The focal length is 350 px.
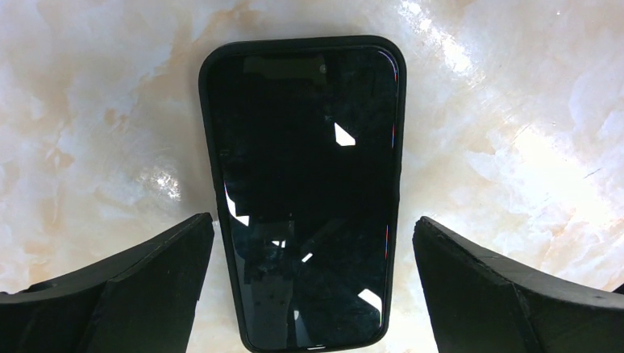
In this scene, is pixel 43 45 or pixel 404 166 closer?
pixel 43 45

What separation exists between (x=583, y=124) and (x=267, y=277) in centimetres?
16.0

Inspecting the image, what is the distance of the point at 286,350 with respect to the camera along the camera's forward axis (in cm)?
17.9

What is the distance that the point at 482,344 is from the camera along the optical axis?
8.8 cm

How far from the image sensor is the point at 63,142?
13.5 cm

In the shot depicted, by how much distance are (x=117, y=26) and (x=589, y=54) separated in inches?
7.35

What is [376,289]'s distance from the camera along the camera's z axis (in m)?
0.168

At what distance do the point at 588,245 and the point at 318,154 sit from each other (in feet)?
0.534

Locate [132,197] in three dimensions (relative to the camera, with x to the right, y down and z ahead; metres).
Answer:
(-0.077, 0.009, 0.148)

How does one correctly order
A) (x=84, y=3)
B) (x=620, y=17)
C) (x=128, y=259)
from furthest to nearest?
(x=620, y=17), (x=84, y=3), (x=128, y=259)

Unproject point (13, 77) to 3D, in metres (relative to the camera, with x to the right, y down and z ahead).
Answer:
(-0.108, -0.036, 0.124)

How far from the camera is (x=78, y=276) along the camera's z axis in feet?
0.268

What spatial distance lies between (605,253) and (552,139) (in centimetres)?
8.6

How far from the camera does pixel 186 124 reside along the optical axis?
138 millimetres

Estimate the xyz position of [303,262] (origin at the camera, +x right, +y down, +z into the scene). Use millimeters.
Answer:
(-4, 39, 158)

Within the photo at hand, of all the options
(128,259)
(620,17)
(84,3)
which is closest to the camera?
(128,259)

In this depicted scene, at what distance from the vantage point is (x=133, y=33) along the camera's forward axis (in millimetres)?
123

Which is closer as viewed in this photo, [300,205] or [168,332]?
[168,332]

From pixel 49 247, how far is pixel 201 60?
0.109m

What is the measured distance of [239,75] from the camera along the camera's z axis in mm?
123

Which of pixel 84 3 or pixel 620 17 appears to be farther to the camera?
pixel 620 17

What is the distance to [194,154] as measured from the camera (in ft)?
0.471

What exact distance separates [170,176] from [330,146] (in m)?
0.068
